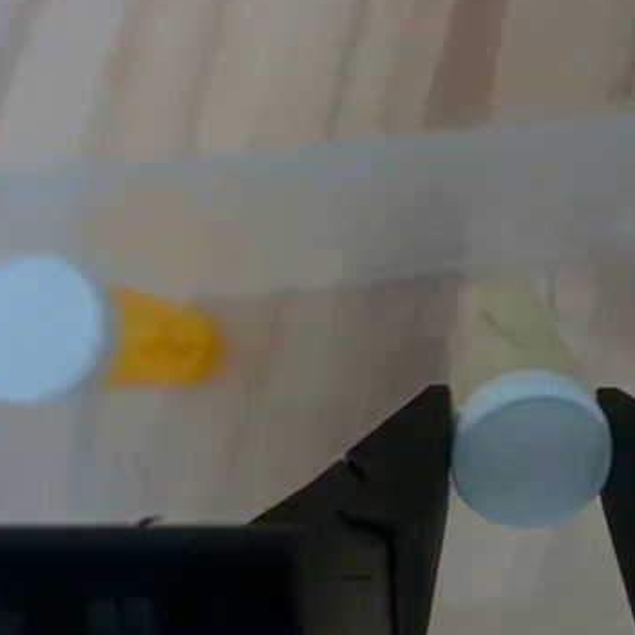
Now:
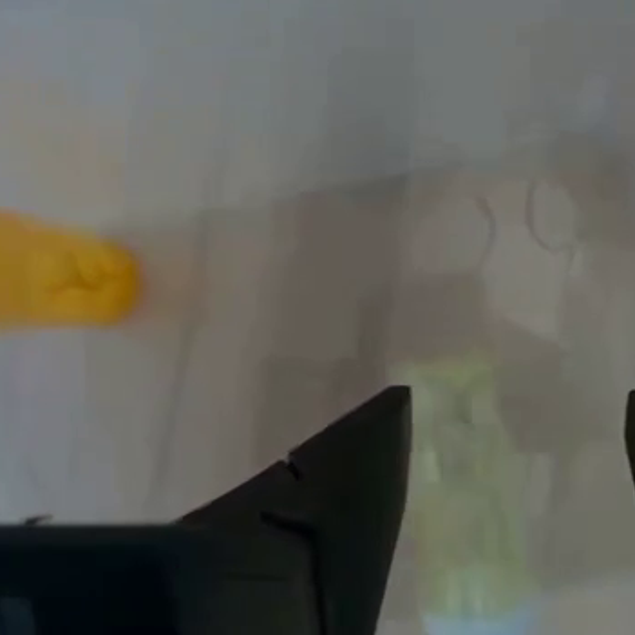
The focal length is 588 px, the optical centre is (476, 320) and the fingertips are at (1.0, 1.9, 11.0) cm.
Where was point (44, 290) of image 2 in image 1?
[139, 353]
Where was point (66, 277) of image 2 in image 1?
[159, 343]
